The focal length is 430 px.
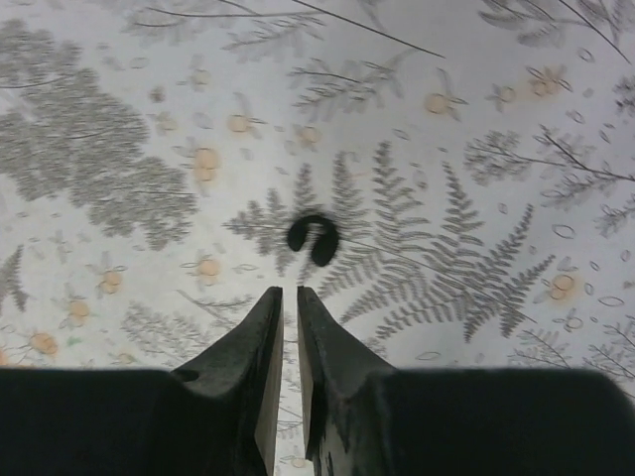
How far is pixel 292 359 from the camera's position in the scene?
0.249 m

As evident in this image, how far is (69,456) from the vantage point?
29 millimetres

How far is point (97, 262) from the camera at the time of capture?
0.238 m

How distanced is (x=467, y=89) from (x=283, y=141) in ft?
0.269

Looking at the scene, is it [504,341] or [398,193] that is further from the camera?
[504,341]

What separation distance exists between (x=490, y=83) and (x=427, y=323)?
12.0 centimetres

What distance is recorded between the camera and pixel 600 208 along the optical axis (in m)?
0.196

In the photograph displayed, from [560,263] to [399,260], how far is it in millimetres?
74

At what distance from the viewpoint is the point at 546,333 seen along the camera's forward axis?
223 mm

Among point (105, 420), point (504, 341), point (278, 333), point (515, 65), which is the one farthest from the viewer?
point (504, 341)

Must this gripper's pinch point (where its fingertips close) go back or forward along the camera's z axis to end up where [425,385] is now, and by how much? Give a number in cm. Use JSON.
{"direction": "back", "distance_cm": 11.5}

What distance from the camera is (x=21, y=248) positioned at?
0.241 m

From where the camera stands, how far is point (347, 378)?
0.071 meters

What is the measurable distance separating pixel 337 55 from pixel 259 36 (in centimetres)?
3.5

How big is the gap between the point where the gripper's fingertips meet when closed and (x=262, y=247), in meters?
0.078

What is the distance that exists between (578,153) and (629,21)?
5.0 cm

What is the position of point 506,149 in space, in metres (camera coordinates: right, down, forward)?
(0.081, -0.038, 0.190)

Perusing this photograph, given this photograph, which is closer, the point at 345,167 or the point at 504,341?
the point at 345,167

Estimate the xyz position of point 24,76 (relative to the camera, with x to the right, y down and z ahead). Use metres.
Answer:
(-0.144, -0.079, 0.201)

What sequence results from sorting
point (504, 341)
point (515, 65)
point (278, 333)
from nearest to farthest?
point (278, 333)
point (515, 65)
point (504, 341)

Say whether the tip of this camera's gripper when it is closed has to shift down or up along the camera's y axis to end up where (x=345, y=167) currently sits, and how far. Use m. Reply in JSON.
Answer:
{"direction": "up", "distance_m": 0.053}

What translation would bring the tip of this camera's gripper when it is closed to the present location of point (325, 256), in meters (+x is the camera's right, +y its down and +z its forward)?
(0.014, -0.011, 0.069)

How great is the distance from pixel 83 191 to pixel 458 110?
0.191 metres

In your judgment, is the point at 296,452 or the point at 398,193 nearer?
the point at 398,193

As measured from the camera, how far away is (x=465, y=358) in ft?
0.769

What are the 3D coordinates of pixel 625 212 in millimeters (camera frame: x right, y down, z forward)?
(135, -11, 195)

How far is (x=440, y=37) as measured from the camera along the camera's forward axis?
0.578ft
